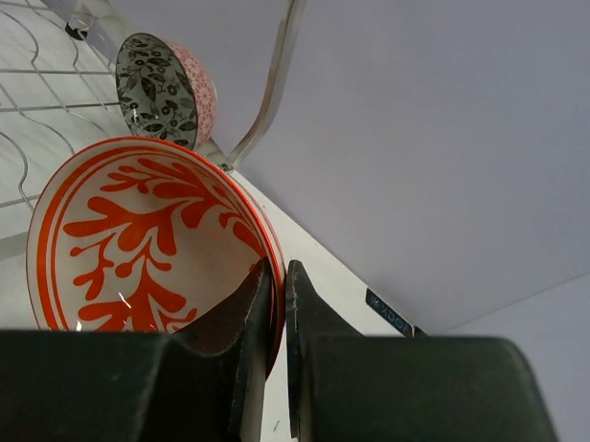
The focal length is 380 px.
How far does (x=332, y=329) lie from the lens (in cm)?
8.1

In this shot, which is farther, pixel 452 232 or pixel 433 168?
pixel 452 232

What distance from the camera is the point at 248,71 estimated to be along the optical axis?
0.462 metres

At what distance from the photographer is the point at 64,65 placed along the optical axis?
42.2cm

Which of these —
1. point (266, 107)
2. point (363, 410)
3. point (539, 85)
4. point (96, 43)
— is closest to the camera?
point (363, 410)

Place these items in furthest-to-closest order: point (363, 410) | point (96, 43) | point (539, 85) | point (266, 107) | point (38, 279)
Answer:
1. point (96, 43)
2. point (539, 85)
3. point (266, 107)
4. point (38, 279)
5. point (363, 410)

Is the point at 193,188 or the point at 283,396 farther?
the point at 283,396

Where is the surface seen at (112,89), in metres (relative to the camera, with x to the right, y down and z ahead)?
(-0.217, -0.156, 0.445)

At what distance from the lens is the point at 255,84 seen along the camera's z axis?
0.469m

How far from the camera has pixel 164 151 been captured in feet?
0.461

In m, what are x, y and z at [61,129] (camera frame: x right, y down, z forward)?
(-0.230, -0.090, 0.368)

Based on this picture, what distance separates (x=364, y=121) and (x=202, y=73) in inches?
8.27

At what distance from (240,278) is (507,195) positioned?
16.21 inches

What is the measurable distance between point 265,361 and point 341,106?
38.7 cm

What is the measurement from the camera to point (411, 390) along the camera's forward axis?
0.031 meters

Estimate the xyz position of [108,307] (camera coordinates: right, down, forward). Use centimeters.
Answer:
(-8.7, 4.1, 17.4)

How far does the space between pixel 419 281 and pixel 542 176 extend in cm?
22.0

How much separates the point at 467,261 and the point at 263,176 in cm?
31.2

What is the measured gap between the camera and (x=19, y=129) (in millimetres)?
338

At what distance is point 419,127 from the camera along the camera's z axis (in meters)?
0.443

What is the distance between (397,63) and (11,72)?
15.57 inches

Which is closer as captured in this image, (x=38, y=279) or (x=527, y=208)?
(x=38, y=279)

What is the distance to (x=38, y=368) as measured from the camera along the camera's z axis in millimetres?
32
